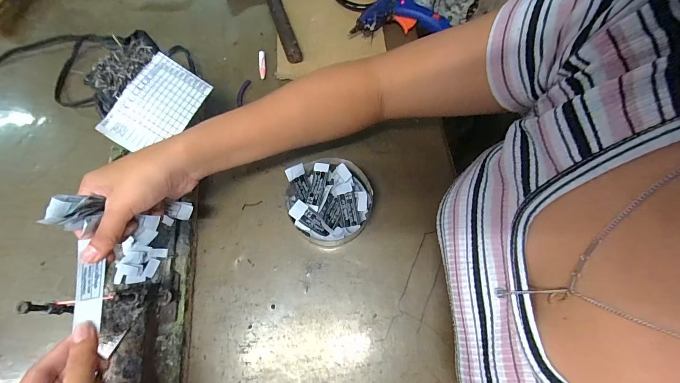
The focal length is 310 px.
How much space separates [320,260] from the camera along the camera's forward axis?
36.8 cm

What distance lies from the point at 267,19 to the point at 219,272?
371 mm

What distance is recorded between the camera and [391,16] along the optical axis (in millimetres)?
459

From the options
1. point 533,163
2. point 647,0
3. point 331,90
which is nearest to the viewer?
point 647,0

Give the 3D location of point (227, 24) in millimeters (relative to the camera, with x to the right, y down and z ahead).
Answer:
(-176, -261, 494)

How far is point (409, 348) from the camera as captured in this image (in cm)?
34.0

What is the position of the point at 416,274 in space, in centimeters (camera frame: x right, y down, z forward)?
(8.9, 9.6, 36.3)

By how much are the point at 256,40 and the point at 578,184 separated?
17.79 inches

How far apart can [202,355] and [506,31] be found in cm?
40.9

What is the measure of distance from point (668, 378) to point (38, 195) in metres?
0.60

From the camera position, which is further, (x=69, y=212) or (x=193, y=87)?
(x=193, y=87)

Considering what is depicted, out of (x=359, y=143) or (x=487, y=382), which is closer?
(x=487, y=382)

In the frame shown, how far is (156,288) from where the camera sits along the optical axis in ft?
1.11

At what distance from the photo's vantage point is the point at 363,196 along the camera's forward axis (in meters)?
0.36

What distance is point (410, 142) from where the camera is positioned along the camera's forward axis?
419 mm

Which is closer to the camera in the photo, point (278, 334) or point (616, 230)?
point (616, 230)

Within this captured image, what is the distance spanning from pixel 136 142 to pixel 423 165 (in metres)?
0.33

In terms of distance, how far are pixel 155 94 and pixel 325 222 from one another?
21.7 centimetres

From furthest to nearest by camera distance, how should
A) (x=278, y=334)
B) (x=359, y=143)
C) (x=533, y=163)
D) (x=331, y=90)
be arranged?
1. (x=359, y=143)
2. (x=278, y=334)
3. (x=331, y=90)
4. (x=533, y=163)

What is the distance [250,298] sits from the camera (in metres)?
0.35

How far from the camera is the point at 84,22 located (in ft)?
1.67

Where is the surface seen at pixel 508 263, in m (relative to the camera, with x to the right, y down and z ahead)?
(0.120, 0.051, 0.224)

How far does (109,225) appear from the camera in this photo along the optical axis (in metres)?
0.26
